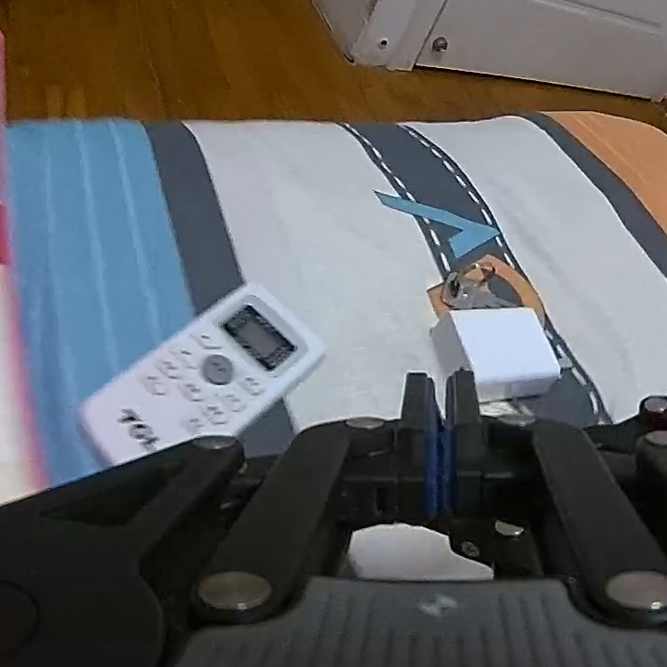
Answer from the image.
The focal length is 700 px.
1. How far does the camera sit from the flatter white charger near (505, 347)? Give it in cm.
37.1 cm
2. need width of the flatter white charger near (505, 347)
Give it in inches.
2.5 in
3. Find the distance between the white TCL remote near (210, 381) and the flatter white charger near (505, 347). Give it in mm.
158 mm
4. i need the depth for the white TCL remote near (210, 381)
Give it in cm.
29.6 cm
